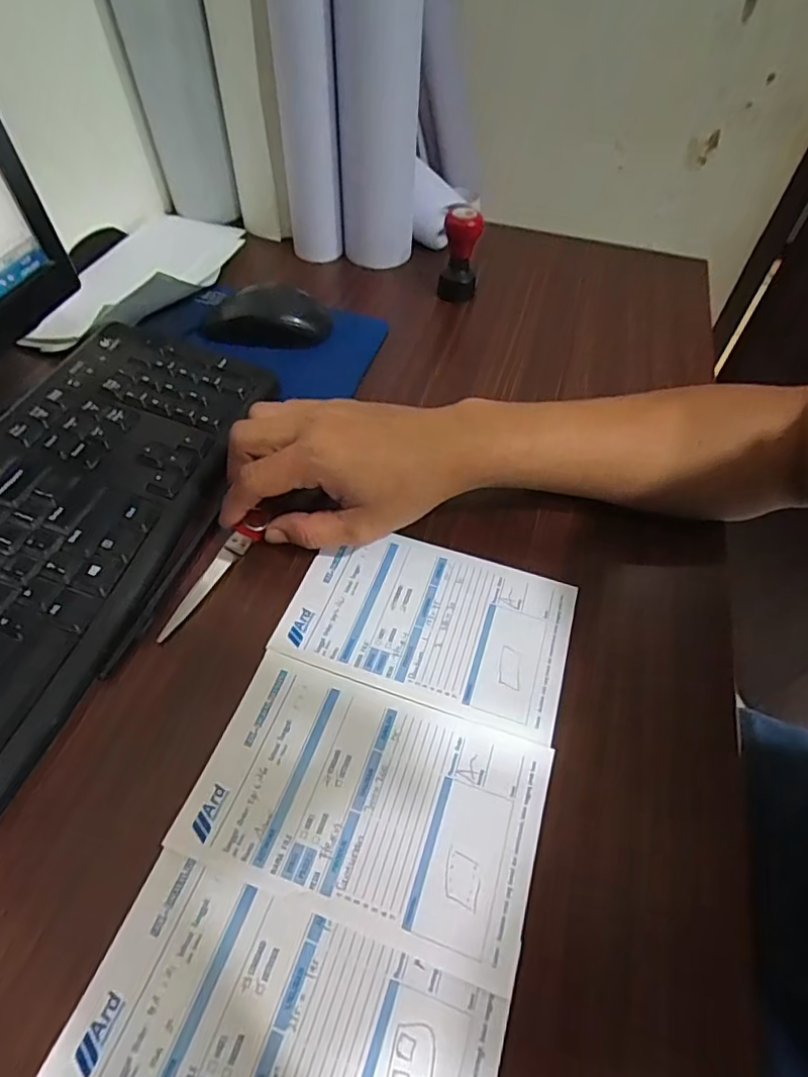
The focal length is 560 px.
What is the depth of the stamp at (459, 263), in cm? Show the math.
Endpoints: (466, 204), (455, 303)
True span ≈ 9.4 cm
Span in pixels = sqrt((466 - 455)^2 + (303 - 204)^2) = 100 px
Depth = focal length * true span / span in pixels = 560 * 9.4 / 100 = 52.6 cm
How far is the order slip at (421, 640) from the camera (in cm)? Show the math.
Endpoints: (300, 583), (564, 673)
True span ≈ 16.7 cm
Span in pixels = sqrt((564 - 300)^2 + (673 - 583)^2) = 279 px
Depth = focal length * true span / span in pixels = 560 * 16.7 / 279 = 33.5 cm
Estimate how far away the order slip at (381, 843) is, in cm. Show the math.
Endpoints: (222, 734), (532, 876)
True span ≈ 16.6 cm
Span in pixels = sqrt((532 - 222)^2 + (876 - 734)^2) = 341 px
Depth = focal length * true span / span in pixels = 560 * 16.6 / 341 = 27.3 cm
